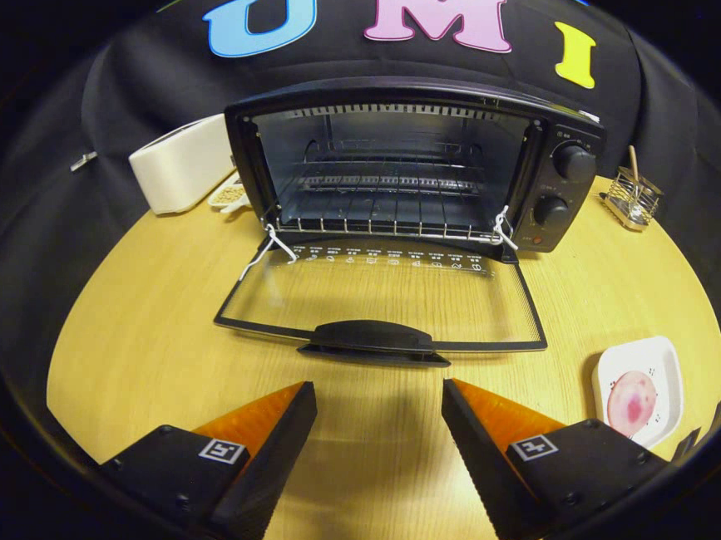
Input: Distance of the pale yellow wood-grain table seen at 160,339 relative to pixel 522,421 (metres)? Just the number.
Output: 0.342
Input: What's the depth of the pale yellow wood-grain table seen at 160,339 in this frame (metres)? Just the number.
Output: 0.242
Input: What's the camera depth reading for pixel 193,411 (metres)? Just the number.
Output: 0.184
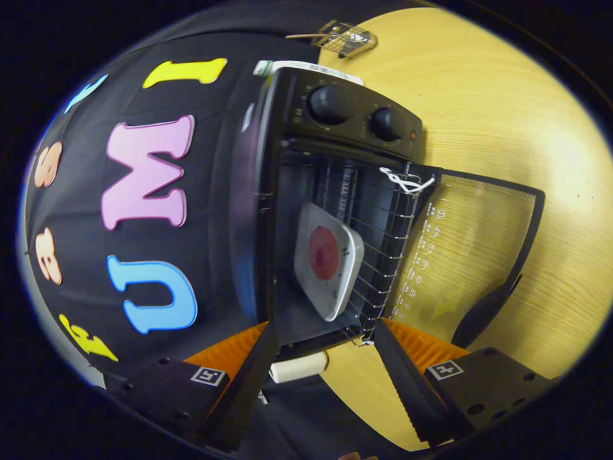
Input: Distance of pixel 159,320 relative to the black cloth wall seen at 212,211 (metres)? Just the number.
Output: 0.516
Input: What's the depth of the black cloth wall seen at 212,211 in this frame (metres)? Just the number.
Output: 0.595
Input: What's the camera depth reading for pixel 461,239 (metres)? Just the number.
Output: 0.184
